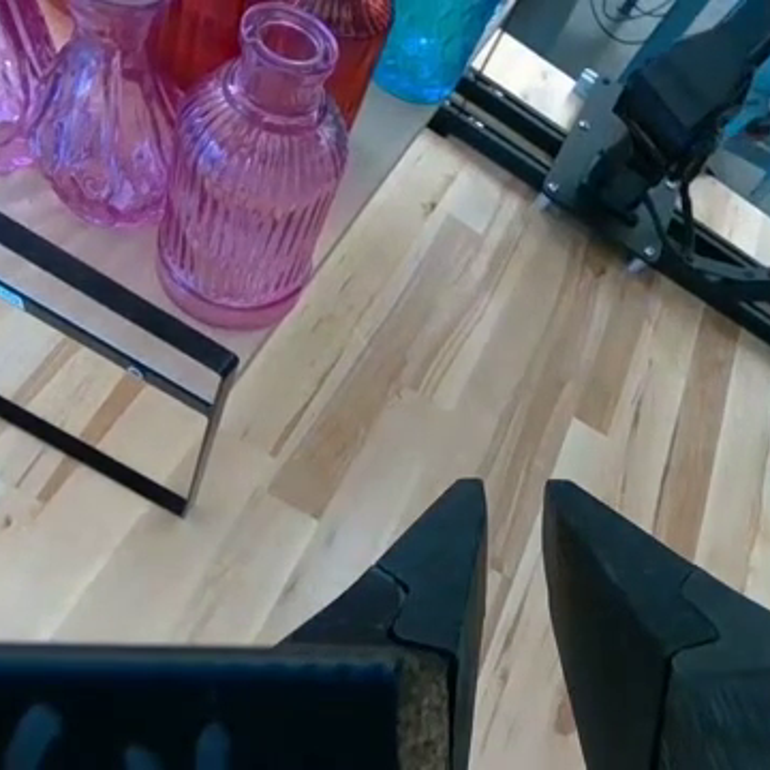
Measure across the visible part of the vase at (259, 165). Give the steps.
True size ≈ 5.6 cm
Endpoints: (176, 152), (339, 179)
Size in the image = √((339 - 176)² + (179 - 152)²) = 165 px
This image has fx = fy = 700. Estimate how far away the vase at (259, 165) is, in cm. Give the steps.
Depth = focal length × true size / size in the image = 700 × 5.6 / 165 = 23.8 cm
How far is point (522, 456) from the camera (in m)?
0.514
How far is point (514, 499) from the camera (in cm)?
49.5
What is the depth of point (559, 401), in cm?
55.0
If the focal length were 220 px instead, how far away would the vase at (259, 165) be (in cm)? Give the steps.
Depth = focal length × true size / size in the image = 220 × 5.6 / 165 = 7.5 cm
